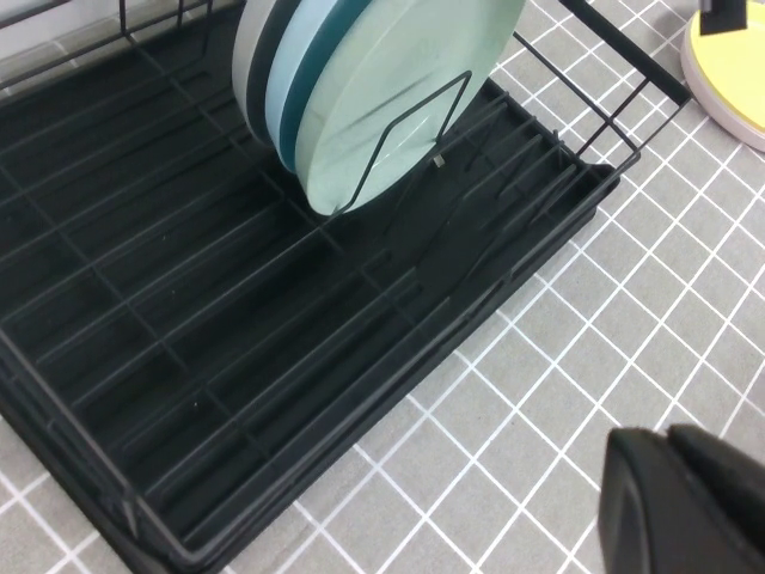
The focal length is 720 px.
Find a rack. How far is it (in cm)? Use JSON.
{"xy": [208, 335], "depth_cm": 42.9}
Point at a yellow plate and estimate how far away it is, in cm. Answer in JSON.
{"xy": [729, 59], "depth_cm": 70.4}
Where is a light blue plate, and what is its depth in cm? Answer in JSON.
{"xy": [299, 65], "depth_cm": 35.8}
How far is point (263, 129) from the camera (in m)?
0.414
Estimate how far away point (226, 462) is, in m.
0.396
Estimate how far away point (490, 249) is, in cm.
51.7
